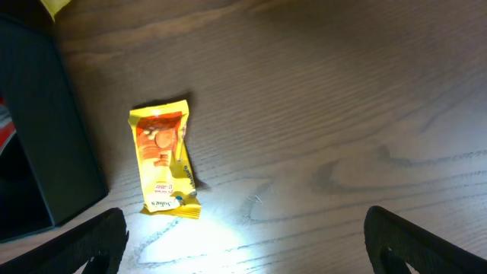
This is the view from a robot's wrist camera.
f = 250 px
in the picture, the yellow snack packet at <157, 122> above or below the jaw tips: above
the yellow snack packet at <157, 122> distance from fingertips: 181 mm
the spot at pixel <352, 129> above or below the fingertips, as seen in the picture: above
